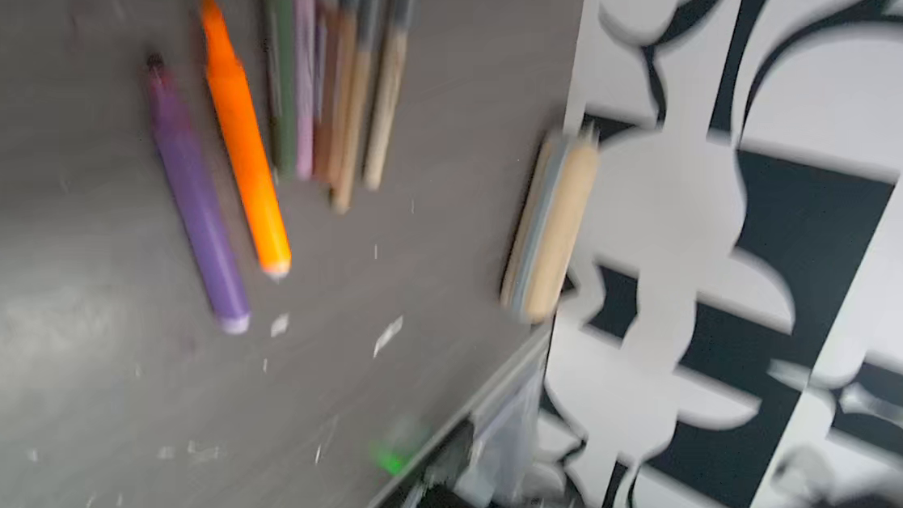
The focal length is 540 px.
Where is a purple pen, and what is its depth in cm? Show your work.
Pixel: (170, 118)
Edge pixels: (148, 58), (242, 332)
Size in the image = sqrt((242 - 148)**2 + (332 - 58)**2) = 290 px
Actual size ~ 12.0 cm
Distance from the camera = focal length * actual size / size in the image = 540 * 12.0 / 290 = 22.3 cm
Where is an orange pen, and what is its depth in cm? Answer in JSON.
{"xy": [224, 70], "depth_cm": 22.4}
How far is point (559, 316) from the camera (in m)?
0.731
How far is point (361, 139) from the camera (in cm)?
31.7
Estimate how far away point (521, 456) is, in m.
0.774
